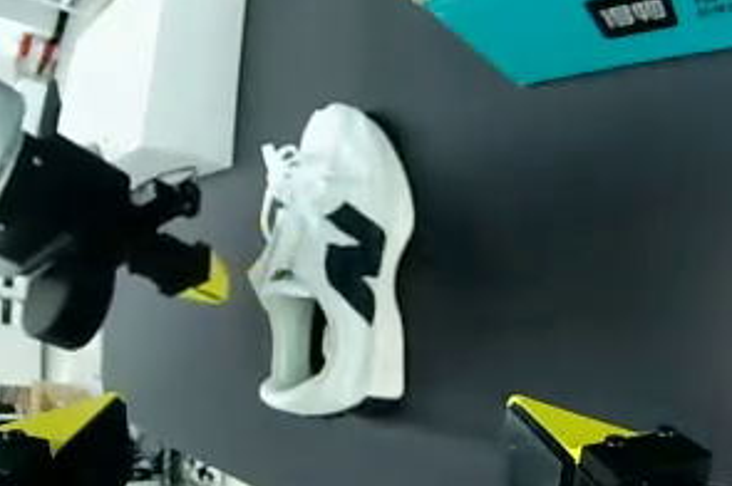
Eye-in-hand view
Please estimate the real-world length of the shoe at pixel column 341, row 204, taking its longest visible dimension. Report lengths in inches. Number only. 11.2
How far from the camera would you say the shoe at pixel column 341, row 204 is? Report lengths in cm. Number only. 45.8
